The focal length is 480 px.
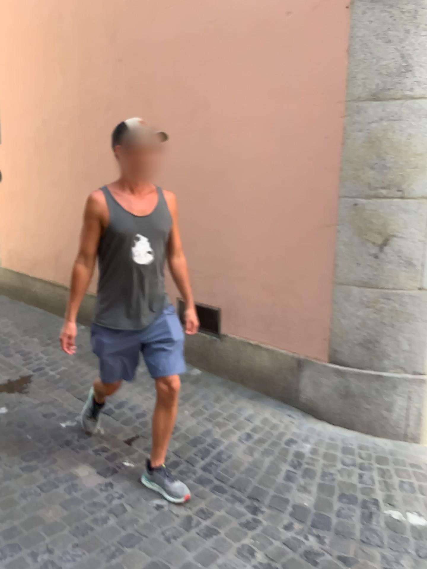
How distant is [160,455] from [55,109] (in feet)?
11.6

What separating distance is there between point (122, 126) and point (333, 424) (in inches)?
84.4

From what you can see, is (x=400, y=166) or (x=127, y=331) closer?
(x=127, y=331)

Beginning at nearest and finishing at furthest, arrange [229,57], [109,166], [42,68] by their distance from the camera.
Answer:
[229,57] < [109,166] < [42,68]

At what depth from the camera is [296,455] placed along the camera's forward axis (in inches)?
106

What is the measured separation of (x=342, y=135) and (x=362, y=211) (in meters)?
0.43

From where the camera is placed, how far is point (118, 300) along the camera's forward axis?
7.66 feet

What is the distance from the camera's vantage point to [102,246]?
2.31 m

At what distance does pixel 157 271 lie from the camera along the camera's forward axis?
240 cm

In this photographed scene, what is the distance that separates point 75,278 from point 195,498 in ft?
4.05

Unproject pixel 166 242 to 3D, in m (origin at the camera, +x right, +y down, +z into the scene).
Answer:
(-0.24, -0.21, 2.46)

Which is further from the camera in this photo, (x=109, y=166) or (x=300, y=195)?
(x=109, y=166)

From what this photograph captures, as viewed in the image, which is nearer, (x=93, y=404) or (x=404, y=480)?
(x=404, y=480)

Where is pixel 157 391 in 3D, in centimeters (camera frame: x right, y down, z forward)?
(-29, 55, 242)

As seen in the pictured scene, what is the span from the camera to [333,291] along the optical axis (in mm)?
2879

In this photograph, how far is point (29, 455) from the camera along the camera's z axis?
2.68 meters

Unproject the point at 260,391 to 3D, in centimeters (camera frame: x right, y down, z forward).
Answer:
(32, 76, 337)

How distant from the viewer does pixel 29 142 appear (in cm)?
488

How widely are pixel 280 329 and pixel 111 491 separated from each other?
144 cm

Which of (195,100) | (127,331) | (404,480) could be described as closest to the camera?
(127,331)

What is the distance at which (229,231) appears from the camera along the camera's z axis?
132 inches

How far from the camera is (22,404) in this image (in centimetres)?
330

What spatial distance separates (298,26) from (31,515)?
114 inches
